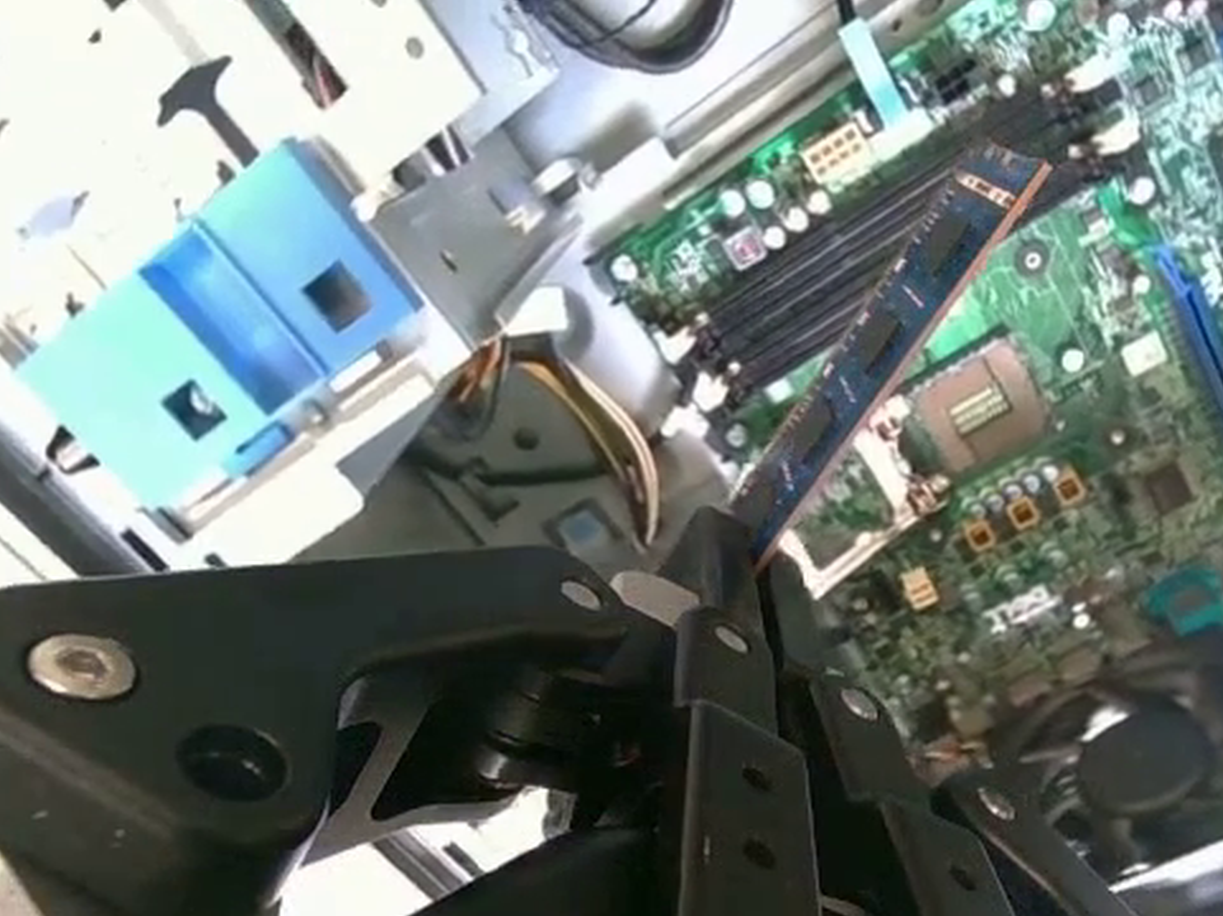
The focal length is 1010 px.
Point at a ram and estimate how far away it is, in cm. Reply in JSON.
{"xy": [896, 316], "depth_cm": 14.1}
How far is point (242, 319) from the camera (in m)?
0.209
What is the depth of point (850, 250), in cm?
33.4
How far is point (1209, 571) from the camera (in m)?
0.395
